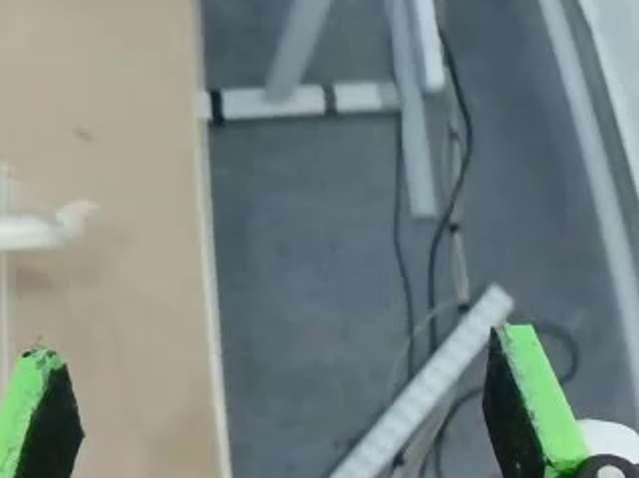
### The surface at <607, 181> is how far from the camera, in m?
1.510 m

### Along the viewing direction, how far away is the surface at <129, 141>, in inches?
17.2 in

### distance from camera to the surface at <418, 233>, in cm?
143.2 cm

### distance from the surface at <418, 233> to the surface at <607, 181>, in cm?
45.4 cm

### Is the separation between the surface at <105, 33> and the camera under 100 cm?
Yep

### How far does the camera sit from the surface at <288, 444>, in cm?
128.5 cm

